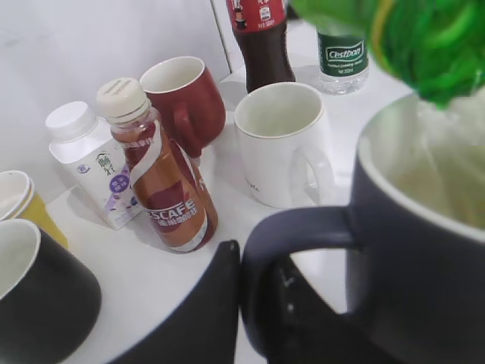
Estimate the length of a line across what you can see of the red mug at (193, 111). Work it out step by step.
Real size ≈ 11.1 cm
Edges: (165, 61), (211, 142)
Apparent size = √((211 − 165)² + (142 − 61)²) = 93 px
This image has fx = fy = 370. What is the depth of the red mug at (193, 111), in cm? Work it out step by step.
Depth = focal length × real size ÷ apparent size = 370 × 11.1 ÷ 93 = 44.2 cm
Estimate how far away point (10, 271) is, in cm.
30.8
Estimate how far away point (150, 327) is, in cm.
29.8
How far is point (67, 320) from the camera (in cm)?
28.3
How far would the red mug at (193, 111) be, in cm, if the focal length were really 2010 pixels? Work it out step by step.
Depth = focal length × real size ÷ apparent size = 2010 × 11.1 ÷ 93 = 239.9 cm
